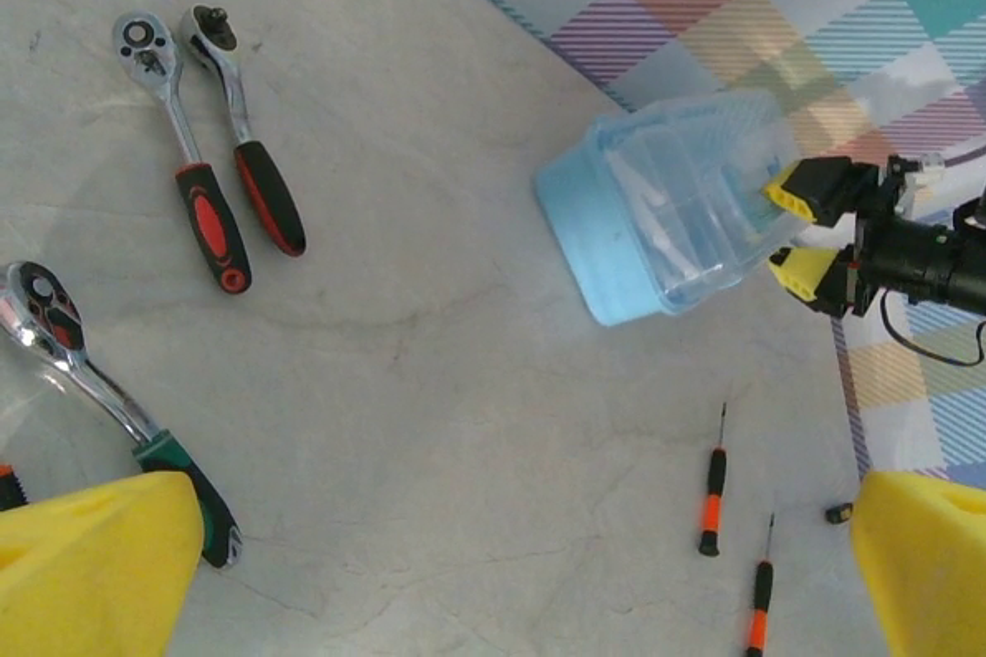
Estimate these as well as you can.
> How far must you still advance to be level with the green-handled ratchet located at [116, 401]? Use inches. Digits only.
6.1
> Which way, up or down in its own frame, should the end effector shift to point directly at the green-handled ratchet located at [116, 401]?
down
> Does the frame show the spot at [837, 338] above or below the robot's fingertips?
above
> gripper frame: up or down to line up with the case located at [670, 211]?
down
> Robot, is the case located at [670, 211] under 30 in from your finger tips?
yes
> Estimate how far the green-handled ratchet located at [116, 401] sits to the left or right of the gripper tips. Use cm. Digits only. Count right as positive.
-17.3
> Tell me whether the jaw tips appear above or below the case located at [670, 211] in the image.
below
